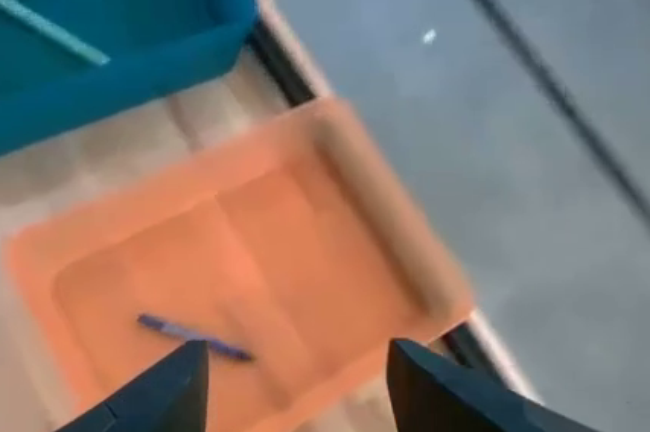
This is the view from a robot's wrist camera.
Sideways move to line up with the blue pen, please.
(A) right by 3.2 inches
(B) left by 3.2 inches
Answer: B
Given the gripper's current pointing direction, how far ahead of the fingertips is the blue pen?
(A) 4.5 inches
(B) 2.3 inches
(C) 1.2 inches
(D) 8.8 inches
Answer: D
